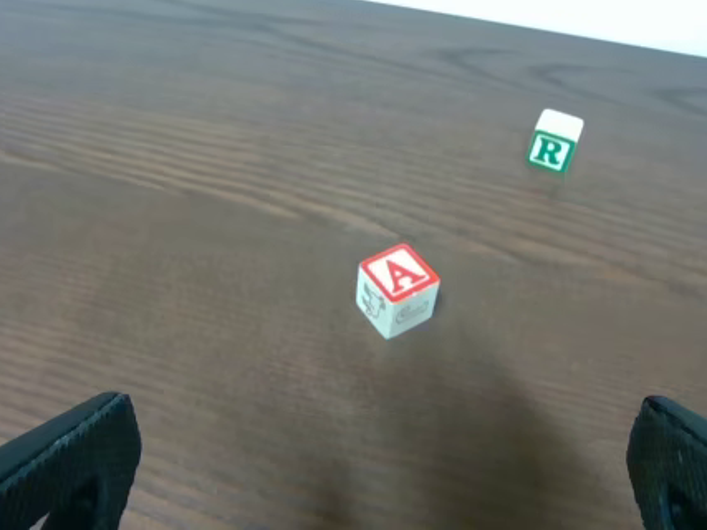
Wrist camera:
Input: So if I just push forward from here, do I pass within 40 mm of the block at (399, 280)?
Output: no
Input: find the forward offset of the block at (399, 280) from the fingertips along the gripper's pointing direction
Tell me briefly.
Output: 155 mm forward.
